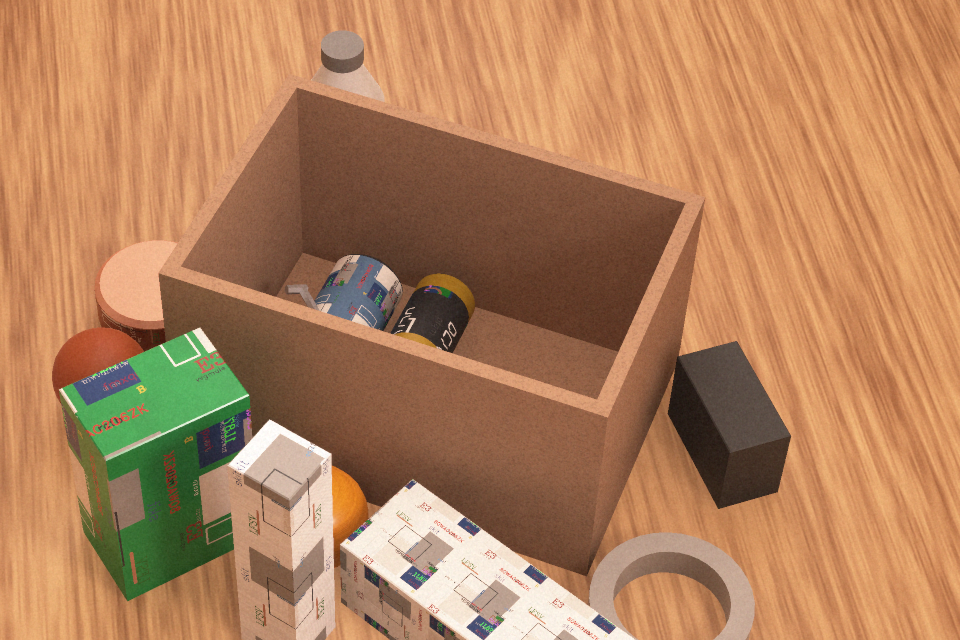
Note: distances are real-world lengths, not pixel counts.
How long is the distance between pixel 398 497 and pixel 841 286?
415 mm

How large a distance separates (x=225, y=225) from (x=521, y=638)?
33.8 cm

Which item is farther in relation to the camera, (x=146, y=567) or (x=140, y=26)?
(x=140, y=26)

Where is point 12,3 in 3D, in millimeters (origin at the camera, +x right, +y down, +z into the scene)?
(-384, -260, 1780)

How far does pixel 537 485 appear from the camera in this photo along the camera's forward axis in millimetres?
1380

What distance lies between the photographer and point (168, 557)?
139.8 cm

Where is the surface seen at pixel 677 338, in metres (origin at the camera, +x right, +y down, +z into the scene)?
(0.138, 0.013, 1.513)

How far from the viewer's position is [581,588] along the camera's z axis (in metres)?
1.426

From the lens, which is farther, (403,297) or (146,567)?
(403,297)

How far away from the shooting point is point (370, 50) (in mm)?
1759

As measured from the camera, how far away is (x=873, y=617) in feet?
4.658

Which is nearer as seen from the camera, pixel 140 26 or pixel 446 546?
pixel 446 546

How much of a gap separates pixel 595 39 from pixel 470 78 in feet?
0.376

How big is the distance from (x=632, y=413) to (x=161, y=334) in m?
0.347

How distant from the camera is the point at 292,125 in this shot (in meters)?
1.497

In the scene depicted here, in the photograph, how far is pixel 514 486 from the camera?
139.0 centimetres

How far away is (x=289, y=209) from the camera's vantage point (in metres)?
1.547
